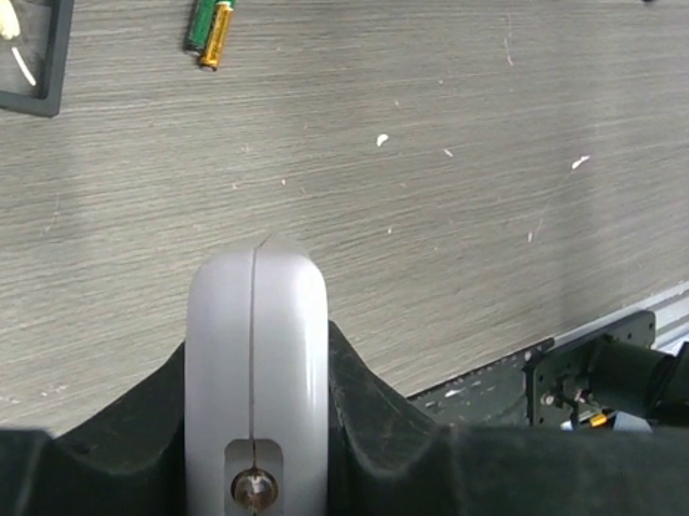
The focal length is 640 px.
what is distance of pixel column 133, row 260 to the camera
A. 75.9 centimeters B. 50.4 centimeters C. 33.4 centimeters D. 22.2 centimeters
C.
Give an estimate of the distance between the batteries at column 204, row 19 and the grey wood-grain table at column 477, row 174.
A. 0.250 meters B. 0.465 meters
A.
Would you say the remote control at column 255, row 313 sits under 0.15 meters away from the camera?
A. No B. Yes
B.
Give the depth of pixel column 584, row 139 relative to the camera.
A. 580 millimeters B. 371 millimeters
A.
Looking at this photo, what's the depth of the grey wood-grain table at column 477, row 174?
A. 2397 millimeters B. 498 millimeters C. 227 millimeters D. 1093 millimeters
B.
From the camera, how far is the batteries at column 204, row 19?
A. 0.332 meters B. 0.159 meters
A.
